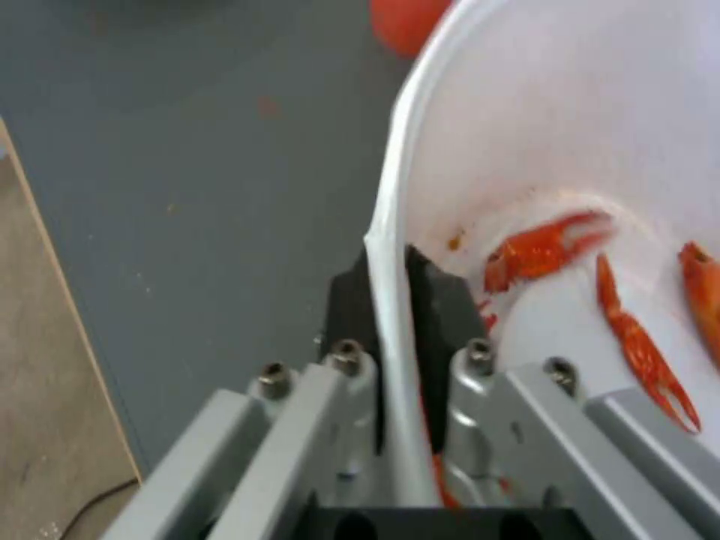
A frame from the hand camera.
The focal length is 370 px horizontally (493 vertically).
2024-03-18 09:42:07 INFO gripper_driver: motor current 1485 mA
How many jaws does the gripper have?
The gripper has two jaws.
The white round plastic bowl at pixel (571, 121) from the spot at (91, 112), distance (cm)?
about 27.2 centimetres
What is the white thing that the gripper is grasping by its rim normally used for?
It is normally used for holding food or other items.
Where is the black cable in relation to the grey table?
On the floor next to the table
Check whether the distance from the camera to the white round plastic bowl at pixel (571, 121) is below 12 centimetres. Reply YES or NO.
NO
Given 60 centimetres, is the spot at (91, 112) nearer the camera than that? Reply YES or NO.
YES
Compute the depth of the spot at (402, 375) in camera coordinates. Use cm.
about 9.2 centimetres
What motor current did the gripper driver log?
1485 mA
